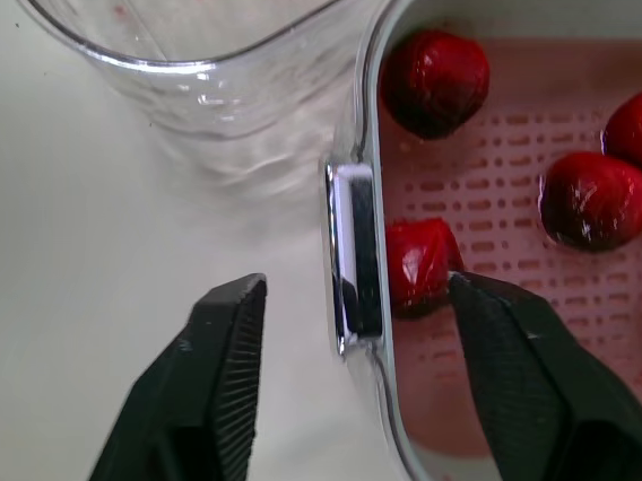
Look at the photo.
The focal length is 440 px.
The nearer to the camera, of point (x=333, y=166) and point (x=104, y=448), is point (x=104, y=448).
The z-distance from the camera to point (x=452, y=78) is 122 millimeters.
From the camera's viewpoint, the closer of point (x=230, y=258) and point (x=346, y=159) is point (x=346, y=159).
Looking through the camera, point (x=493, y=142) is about 157 millimeters away.
